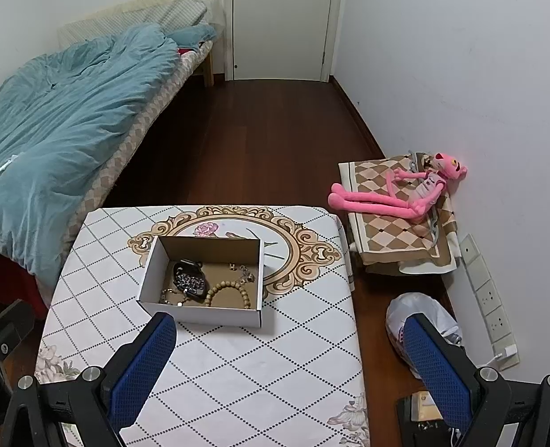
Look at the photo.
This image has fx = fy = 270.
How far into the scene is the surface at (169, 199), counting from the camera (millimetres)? 1199mm
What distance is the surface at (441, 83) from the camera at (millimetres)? 768mm
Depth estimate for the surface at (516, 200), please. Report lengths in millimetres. 505mm
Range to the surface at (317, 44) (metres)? 1.969m
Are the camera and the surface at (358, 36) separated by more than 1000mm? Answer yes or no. yes
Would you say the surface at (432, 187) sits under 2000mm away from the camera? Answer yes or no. yes
